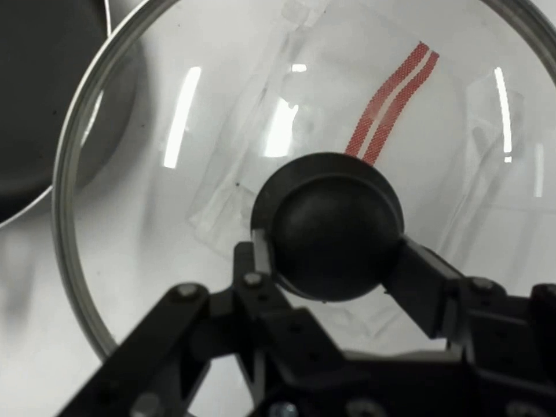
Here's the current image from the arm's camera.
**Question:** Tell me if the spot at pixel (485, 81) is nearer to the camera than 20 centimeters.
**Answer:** no

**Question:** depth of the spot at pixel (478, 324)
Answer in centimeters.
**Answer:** It's roughly 10.2 centimeters from the lens.

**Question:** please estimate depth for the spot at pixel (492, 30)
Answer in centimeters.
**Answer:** Maybe 34.3 centimeters.

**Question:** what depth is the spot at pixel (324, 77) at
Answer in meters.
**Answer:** Estimated at 0.322 meters.

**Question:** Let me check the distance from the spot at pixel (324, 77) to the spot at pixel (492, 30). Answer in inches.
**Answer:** 5.4 inches

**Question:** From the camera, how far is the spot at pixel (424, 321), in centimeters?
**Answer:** It's about 14.1 centimeters away.

